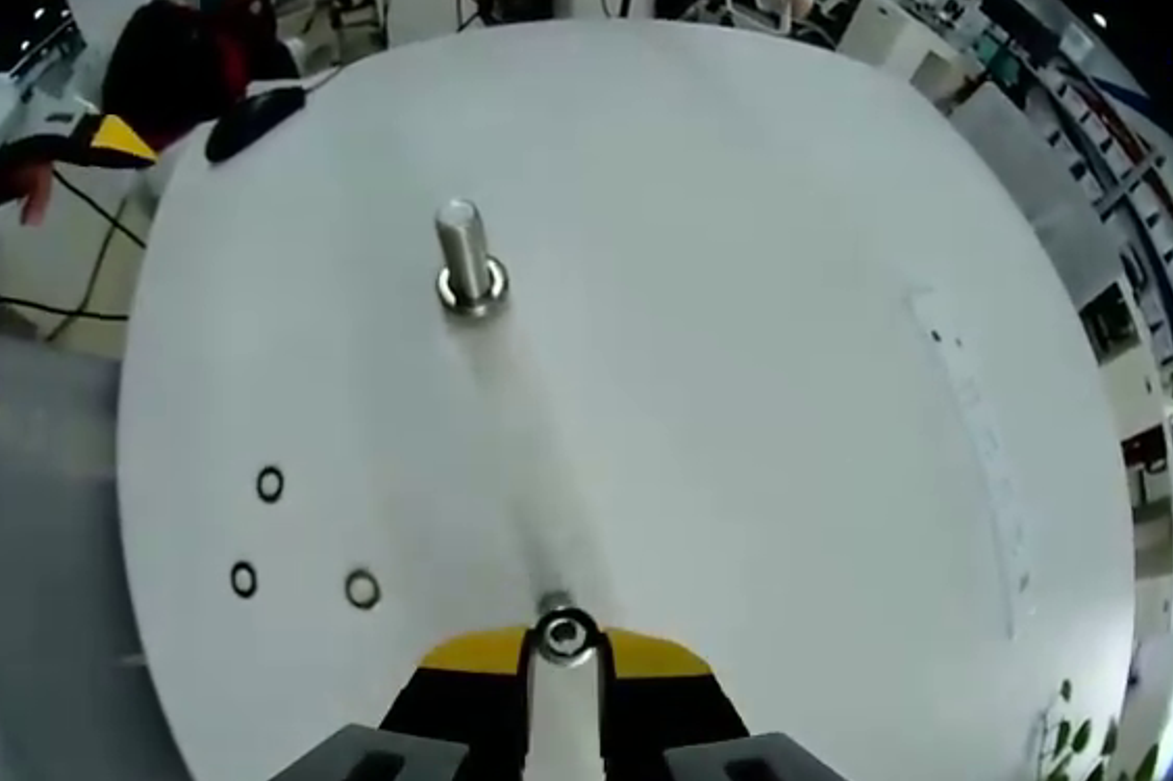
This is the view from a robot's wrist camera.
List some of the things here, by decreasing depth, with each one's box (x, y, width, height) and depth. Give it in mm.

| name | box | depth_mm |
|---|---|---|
| black rubber ring | [256, 464, 27, 40] | 192 |
| silver metal bolt | [435, 200, 73, 119] | 188 |
| silver metal bolt | [538, 589, 37, 27] | 183 |

